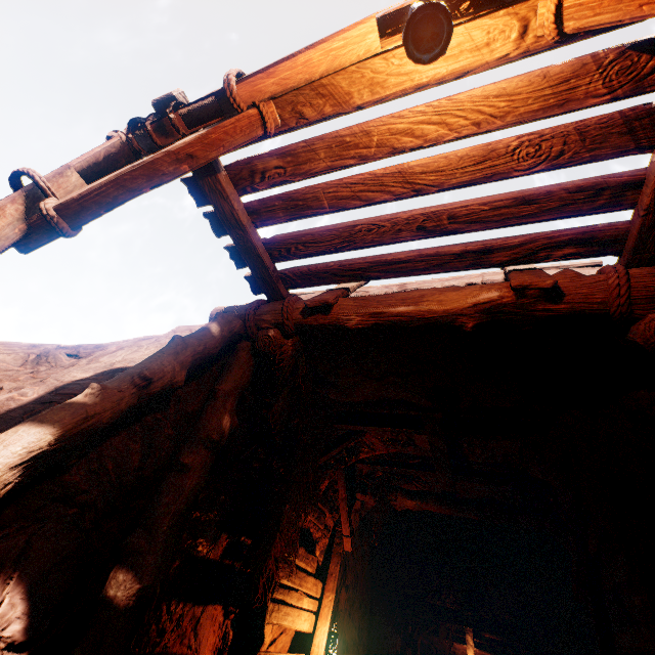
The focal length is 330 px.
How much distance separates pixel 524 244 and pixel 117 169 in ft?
12.3

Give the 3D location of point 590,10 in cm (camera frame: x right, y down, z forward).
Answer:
(137, -165, 171)

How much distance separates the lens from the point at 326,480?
6.33 meters

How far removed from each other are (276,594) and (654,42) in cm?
698

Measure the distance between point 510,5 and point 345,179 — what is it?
5.13 feet

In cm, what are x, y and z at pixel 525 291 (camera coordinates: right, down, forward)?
(181, -33, 299)

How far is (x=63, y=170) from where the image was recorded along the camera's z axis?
2.50 metres

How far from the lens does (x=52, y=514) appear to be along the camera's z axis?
245 centimetres

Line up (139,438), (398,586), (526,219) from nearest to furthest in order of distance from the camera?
(526,219)
(139,438)
(398,586)

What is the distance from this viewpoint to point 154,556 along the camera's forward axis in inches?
112

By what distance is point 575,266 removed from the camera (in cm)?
367

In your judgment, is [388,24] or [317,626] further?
[317,626]

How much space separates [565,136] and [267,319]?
3.34 meters

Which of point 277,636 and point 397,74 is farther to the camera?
point 277,636

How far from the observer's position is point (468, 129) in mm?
2590

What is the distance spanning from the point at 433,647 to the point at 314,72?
20910 mm

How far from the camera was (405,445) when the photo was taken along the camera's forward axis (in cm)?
642

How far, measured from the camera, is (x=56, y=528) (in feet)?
8.09

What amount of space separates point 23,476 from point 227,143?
2.74m

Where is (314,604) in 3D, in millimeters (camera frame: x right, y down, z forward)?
(-233, 5032, 5953)

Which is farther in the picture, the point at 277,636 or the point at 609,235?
the point at 277,636

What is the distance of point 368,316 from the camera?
11.9 feet

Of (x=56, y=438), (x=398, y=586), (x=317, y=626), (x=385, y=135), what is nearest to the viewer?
(x=56, y=438)
